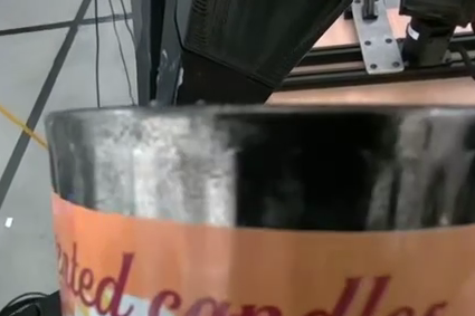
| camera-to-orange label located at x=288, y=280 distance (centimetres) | 4.2 |
